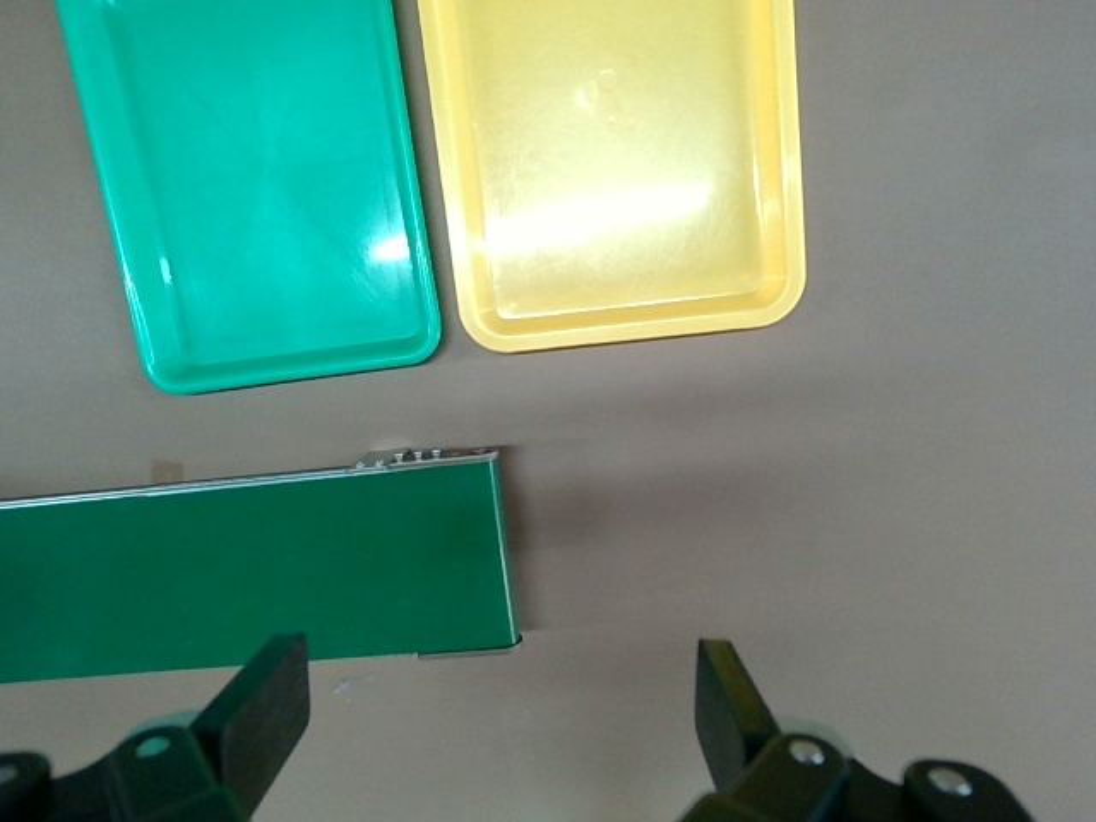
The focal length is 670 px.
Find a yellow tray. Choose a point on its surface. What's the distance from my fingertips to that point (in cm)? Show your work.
Where the fingertips would meet: at (508, 655), depth ≈ 16.4 cm
Yellow tray: at (619, 136), depth ≈ 51.0 cm
Forward = object depth - fingertip depth = 51.0 - 16.4 = 34.6 cm
Right of the fingertips ≈ 6.2 cm
Down from the fingertips ≈ -27.4 cm
Total distance = √(forward² + right² + down²) = √(34.6² + 6.2² + (-27.4)²) = 44.6 cm
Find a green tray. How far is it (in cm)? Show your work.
Position in the image: (249, 132)
Opposite edges: (104, 202), (411, 155)
Size in the image = √((411 - 104)² + (202 - 155)²) = 311 px
Actual size ≈ 24.9 cm
Distance = focal length · actual size / size in the image = 670 · 24.9 / 311 = 53.6 cm
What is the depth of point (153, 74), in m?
0.523
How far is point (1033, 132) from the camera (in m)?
0.492
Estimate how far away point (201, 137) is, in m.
0.530
